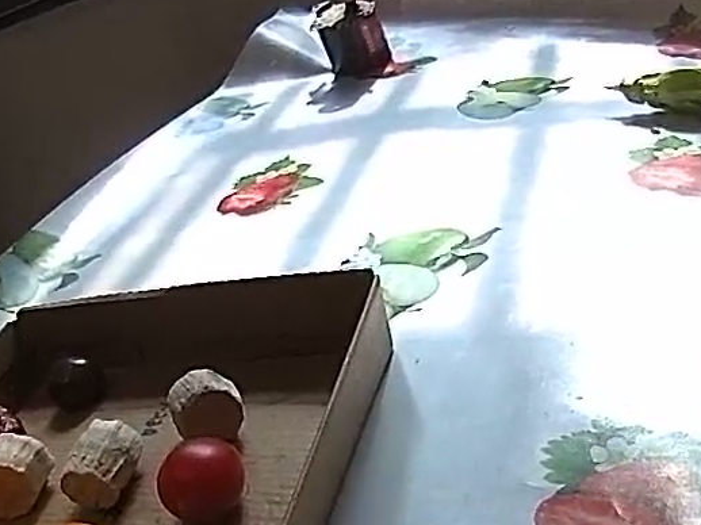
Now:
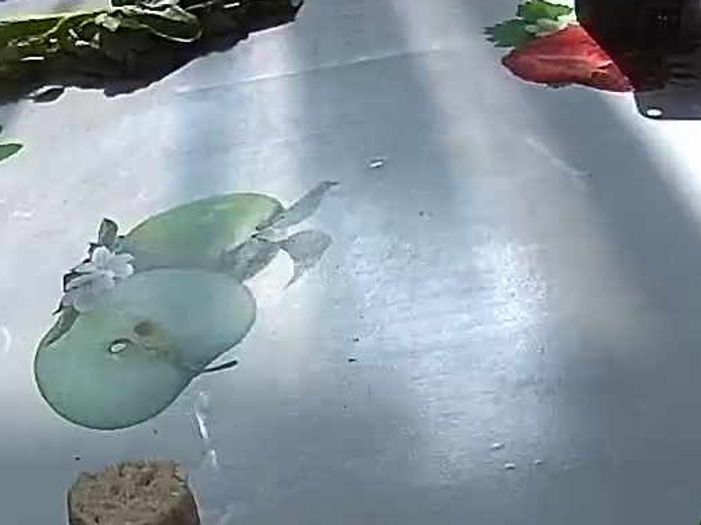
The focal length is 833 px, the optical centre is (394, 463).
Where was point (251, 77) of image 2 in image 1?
out of view
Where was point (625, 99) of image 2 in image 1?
out of view
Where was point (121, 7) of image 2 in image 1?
out of view
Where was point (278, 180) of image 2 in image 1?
out of view
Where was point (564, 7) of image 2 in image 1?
out of view
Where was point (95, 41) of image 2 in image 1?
out of view
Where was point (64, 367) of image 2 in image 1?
out of view
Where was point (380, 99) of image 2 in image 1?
out of view
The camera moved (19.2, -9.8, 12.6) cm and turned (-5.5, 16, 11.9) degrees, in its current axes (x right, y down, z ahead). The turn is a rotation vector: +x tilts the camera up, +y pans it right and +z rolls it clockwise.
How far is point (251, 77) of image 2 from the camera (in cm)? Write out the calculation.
Match in image 1: out of view, so can't triangulate
Depth ≈ 28.9 cm
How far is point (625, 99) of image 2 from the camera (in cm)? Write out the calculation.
Match in image 1: out of view, so can't triangulate
Depth ≈ 23.9 cm
